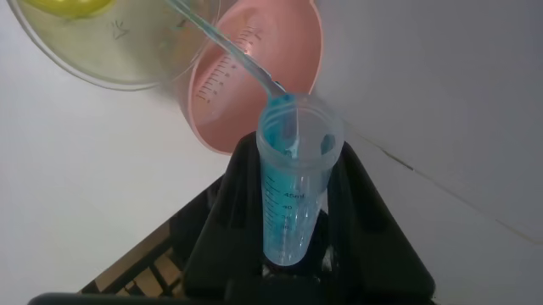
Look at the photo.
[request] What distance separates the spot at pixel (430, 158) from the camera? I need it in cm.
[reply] The depth is 34.0 cm.
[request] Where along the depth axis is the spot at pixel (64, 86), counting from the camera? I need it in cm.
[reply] It's roughly 20.0 cm from the lens.
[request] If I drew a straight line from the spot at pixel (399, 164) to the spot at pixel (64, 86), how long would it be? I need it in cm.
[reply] I get 39.1 cm.
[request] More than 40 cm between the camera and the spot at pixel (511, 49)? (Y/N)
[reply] N
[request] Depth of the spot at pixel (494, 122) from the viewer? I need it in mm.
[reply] Maybe 251 mm.
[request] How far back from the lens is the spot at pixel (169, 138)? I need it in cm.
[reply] It's about 29.5 cm away.
